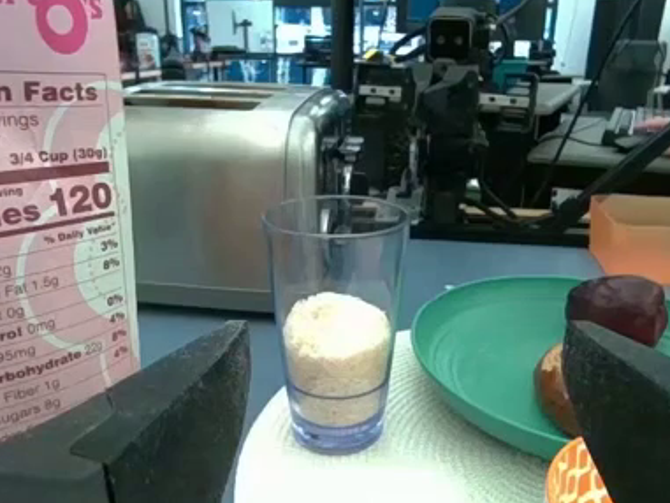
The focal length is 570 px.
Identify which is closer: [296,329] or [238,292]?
[296,329]

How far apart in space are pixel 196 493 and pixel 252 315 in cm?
45.9

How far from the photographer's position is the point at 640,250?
0.596 meters

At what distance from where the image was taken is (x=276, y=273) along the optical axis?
12.62 inches

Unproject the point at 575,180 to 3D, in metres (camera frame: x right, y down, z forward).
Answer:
(0.414, -0.122, 0.962)

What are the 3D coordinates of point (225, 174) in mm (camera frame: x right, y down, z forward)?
(-92, -65, 487)

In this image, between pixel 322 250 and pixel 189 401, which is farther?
pixel 322 250

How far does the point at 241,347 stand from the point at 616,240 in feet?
1.954

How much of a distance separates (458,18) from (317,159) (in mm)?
211

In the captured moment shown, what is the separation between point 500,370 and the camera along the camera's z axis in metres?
0.434

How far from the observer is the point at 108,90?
11.9cm

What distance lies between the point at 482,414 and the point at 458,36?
0.391 meters

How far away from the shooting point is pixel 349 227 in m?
0.374

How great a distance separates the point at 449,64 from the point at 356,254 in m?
0.350

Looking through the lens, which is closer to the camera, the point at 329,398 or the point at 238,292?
the point at 329,398

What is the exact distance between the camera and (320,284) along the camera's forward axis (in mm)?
308

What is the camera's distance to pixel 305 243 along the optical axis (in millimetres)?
299

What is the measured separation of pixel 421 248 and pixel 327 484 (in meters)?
0.428

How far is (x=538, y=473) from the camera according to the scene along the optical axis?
33.5 centimetres

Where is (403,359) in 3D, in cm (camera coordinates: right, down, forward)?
(5.6, 8.8, 46.3)

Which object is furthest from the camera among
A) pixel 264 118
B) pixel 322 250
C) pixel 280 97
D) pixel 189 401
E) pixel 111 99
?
pixel 280 97

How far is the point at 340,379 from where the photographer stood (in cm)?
32.9

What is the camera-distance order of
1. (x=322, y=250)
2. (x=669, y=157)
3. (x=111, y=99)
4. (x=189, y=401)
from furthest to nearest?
(x=669, y=157) > (x=322, y=250) > (x=111, y=99) > (x=189, y=401)
